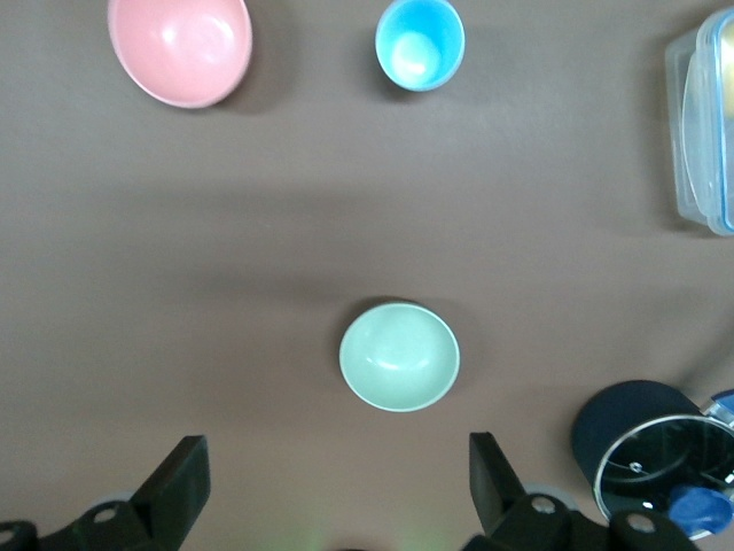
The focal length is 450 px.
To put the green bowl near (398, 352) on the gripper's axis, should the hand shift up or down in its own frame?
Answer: down
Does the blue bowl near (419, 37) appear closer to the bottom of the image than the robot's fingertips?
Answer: no
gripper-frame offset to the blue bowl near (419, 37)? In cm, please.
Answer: right 6.3; up 26.6; forward 31.0
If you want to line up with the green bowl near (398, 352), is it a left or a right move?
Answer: right
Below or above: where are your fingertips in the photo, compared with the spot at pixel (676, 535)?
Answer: above
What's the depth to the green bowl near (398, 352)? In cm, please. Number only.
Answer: 55.1
